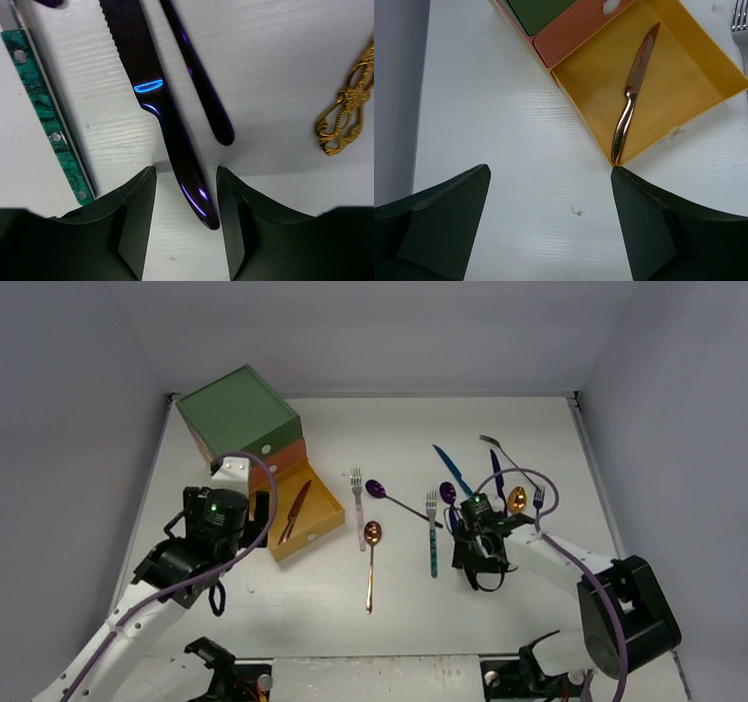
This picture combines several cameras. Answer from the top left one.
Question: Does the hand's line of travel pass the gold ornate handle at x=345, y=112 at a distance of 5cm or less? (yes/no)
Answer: No.

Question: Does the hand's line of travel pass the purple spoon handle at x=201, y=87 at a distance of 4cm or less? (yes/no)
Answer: No.

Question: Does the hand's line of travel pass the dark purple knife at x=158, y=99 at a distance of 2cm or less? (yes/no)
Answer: No.

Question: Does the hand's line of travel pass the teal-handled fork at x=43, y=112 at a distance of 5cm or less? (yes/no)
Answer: No.

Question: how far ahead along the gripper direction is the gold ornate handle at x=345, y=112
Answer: 1.0cm.

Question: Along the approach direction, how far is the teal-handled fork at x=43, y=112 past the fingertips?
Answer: 1.3cm.

